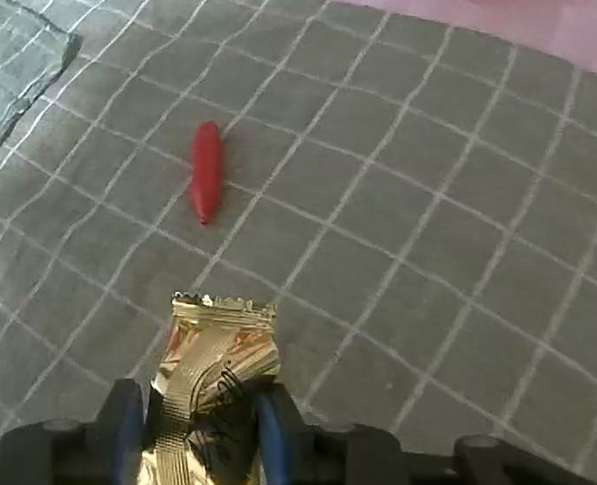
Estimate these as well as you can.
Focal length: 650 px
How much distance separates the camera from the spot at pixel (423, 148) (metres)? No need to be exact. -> Roughly 0.25 metres from the viewpoint.
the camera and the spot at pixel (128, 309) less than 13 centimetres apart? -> no
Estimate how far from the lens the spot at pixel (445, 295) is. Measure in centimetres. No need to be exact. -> 22 centimetres, roughly.
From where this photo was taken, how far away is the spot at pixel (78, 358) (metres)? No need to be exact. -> Somewhere near 0.23 metres.
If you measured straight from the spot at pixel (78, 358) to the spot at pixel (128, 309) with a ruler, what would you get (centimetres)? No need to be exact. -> That's roughly 3 centimetres.
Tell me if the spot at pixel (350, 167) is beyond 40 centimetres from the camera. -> no
